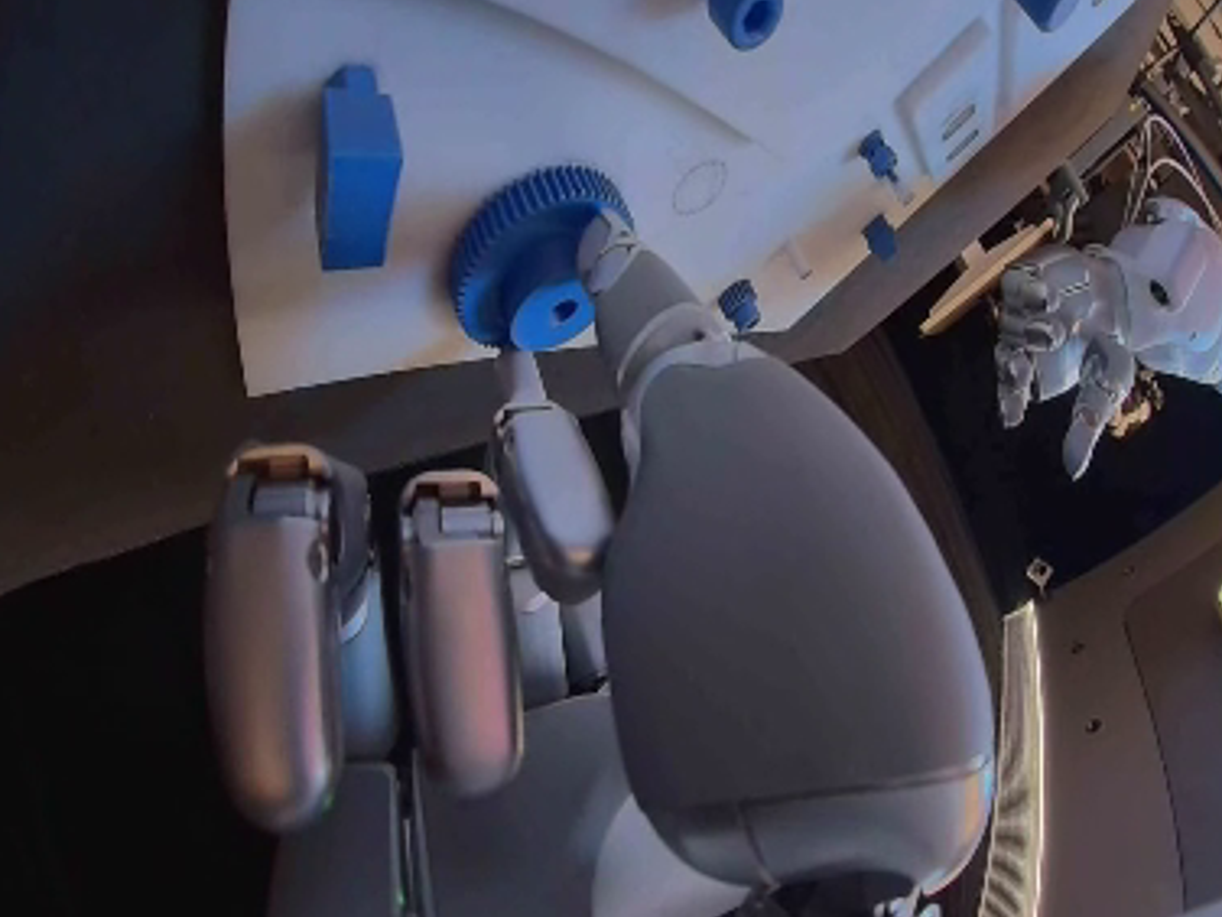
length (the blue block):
3 cm.
